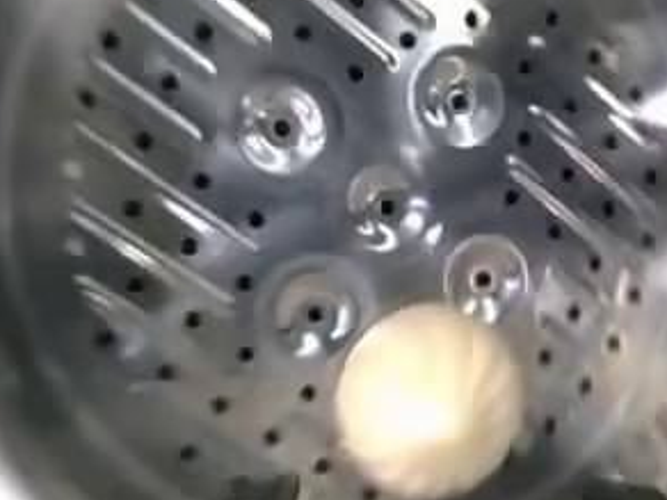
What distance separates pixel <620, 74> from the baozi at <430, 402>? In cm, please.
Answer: 16.6 cm
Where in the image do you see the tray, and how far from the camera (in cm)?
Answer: <357, 122>, 30.6 cm
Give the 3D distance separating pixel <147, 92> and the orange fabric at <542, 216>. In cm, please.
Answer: Orange fabric not found
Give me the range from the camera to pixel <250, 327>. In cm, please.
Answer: 30.2 cm
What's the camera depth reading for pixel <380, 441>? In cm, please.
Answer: 27.9 cm
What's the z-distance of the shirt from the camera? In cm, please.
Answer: No shirt visible
